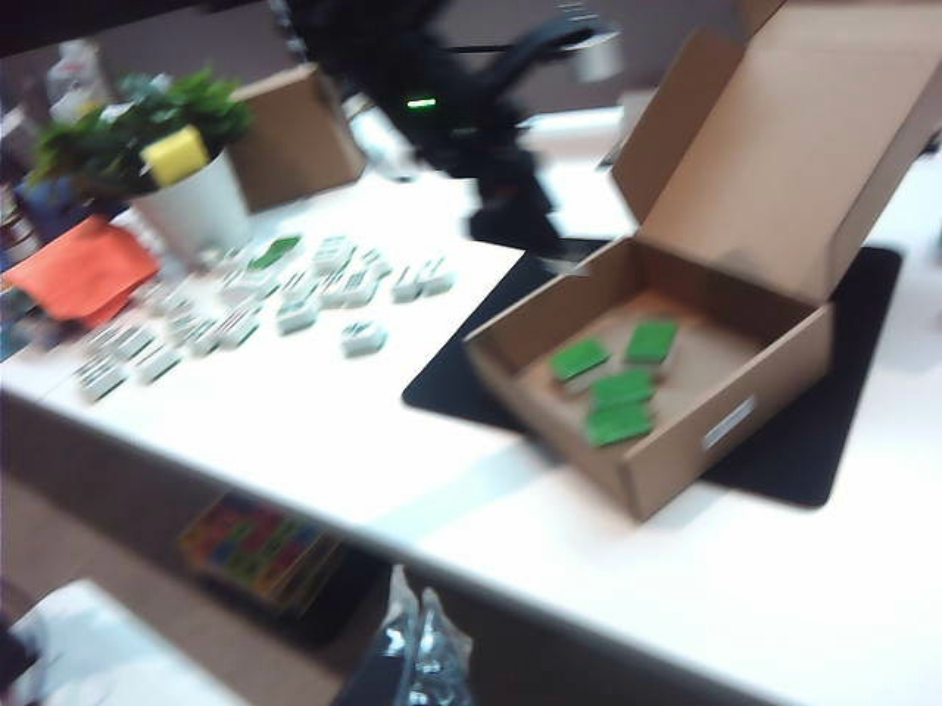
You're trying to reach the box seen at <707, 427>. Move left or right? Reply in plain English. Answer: The side of the gripper that the box seen at <707, 427> is on is the right.
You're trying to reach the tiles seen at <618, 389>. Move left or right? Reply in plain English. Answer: The side of the gripper that the tiles seen at <618, 389> is on is the right.
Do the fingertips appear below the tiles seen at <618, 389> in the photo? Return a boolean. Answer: True.
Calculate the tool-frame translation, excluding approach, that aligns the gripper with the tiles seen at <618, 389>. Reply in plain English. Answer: To line the gripper up with the tiles seen at <618, 389> in its own frame, it should move 10.7 cm right and 20.6 cm down.
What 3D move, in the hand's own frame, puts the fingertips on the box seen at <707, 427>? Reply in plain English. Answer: In the end effector's frame, the offset from the fingertips to the box seen at <707, 427> is 14.9 cm right, 18.5 cm down and 28.2 cm forward.
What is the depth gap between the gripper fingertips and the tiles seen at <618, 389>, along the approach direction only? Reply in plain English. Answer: The gripper's remaining advance to be level with the tiles seen at <618, 389> is 35.5 cm.
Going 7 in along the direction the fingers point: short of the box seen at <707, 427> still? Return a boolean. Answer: true
